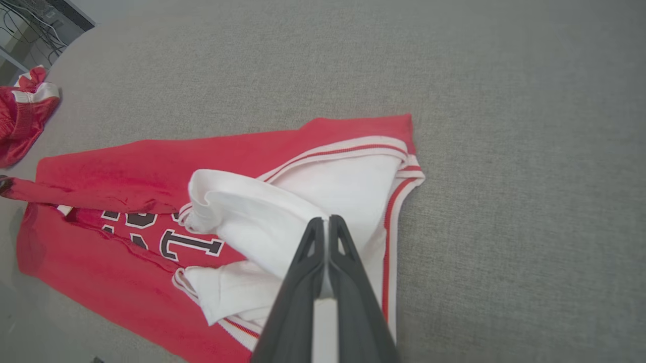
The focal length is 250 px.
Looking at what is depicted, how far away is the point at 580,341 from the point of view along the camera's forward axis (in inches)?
4.55

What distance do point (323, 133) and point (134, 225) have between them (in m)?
0.186

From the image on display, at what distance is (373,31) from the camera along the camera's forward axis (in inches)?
8.13

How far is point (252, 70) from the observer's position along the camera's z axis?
23.3 cm

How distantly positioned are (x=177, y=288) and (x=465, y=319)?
0.182 m

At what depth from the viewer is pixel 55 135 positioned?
12.81 inches

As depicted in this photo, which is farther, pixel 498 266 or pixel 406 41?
pixel 406 41

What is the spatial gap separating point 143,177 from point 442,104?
24.7cm

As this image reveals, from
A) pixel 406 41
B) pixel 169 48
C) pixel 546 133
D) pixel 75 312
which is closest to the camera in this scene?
pixel 546 133

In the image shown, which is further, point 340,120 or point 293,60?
point 293,60

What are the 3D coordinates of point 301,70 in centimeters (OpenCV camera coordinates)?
(-1.9, -11.3, 21.3)

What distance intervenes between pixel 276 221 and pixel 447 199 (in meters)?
0.101

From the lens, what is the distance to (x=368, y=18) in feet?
0.703

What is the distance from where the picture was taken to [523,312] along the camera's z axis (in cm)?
12.5

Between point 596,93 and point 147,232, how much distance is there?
0.336 m

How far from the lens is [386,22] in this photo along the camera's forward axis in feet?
0.678

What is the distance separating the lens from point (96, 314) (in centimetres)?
21.0

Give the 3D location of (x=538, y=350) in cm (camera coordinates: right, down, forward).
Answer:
(10.8, 7.5, 11.9)

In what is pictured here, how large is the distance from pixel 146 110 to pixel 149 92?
28mm

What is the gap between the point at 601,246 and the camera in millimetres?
123

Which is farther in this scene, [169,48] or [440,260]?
[169,48]

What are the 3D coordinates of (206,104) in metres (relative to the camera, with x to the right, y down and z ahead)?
(-0.111, -0.093, 0.236)

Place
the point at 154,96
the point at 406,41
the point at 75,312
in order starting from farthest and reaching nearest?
the point at 154,96 → the point at 75,312 → the point at 406,41
